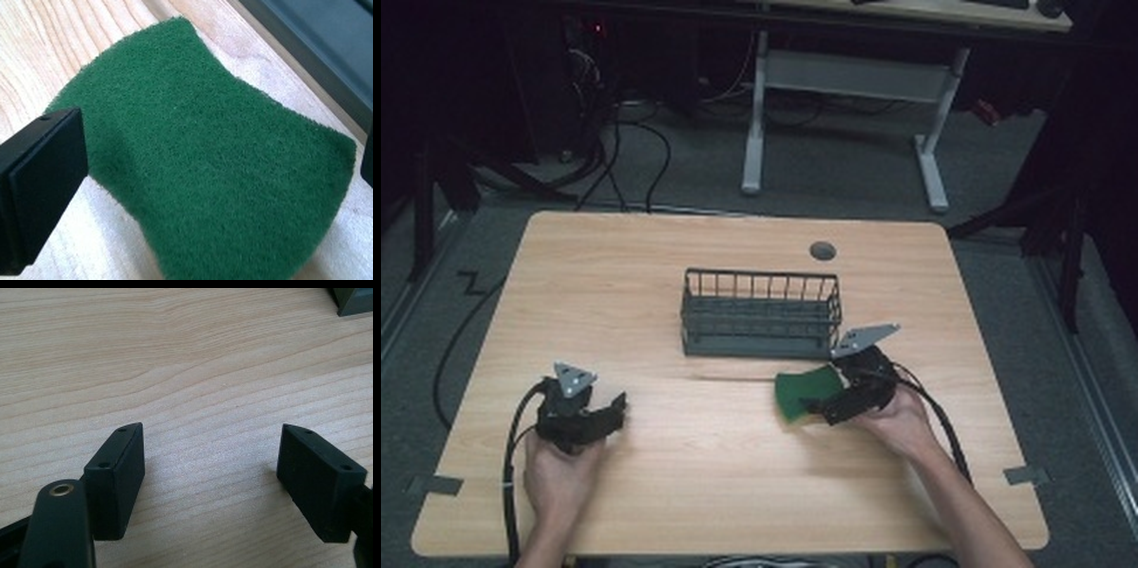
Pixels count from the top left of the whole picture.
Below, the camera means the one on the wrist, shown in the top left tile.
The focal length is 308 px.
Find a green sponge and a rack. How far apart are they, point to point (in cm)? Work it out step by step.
Green sponge: at (211, 180), depth ≈ 10.3 cm
Rack: at (336, 19), depth ≈ 13.1 cm
Offset across the image ≈ 8.4 cm
Depth offset = 13.1 - 10.3 = 2.8 cm
Straight-line distance = sqrt(offset across the image^2 + depth offset^2) = sqrt(8.4^2 + 2.8^2) = 8.9 cm
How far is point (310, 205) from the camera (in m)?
0.10
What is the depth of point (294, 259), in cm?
9.2
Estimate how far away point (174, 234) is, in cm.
9.8
